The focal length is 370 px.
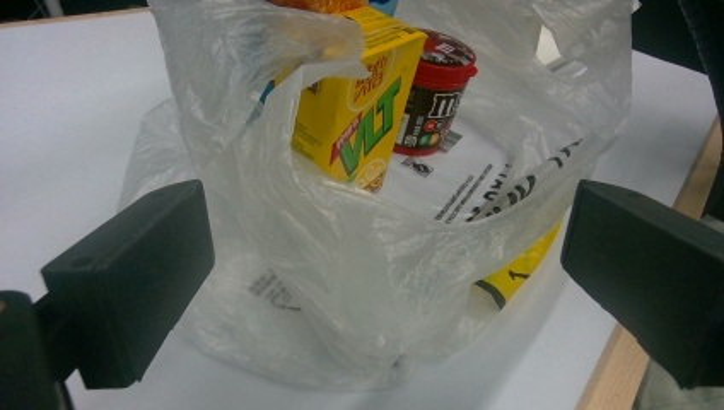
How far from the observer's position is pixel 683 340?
62 millimetres

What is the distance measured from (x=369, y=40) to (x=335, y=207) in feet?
0.31

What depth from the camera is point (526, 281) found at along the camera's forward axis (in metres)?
0.23

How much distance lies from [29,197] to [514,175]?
0.32 meters

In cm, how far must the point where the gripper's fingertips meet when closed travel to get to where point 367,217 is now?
1.6

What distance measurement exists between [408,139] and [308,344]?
16.6 cm

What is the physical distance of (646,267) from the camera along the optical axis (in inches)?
2.62

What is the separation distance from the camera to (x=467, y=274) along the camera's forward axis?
138 millimetres

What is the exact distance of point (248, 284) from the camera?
197 mm

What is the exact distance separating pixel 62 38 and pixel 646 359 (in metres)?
0.51

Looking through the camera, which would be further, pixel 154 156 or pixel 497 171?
pixel 497 171

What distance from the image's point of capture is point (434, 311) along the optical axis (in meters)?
0.12

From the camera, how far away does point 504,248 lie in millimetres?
154

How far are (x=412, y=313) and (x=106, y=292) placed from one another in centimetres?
8.7

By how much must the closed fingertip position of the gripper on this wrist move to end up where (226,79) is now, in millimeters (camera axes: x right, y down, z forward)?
(-53, -42, 7)

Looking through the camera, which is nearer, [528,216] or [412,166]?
[528,216]

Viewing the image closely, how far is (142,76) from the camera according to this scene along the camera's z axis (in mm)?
319

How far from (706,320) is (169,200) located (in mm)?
98

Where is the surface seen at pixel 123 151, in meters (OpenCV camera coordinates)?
(-0.162, -0.037, 0.250)

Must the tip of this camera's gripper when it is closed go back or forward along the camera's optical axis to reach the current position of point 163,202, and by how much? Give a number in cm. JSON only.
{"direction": "back", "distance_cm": 4.0}

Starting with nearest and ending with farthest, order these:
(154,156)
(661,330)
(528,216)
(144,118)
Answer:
(661,330) → (528,216) → (154,156) → (144,118)

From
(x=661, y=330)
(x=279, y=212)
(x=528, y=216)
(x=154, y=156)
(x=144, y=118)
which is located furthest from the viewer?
(x=144, y=118)

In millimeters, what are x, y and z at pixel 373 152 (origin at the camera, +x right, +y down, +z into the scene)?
(6, -30, 216)

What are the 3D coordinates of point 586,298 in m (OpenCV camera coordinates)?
(0.136, 0.056, 0.223)

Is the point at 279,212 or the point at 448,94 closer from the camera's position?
the point at 279,212

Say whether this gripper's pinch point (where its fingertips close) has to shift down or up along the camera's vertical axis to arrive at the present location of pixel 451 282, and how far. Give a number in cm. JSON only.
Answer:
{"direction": "down", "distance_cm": 2.6}

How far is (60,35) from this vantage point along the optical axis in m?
0.34
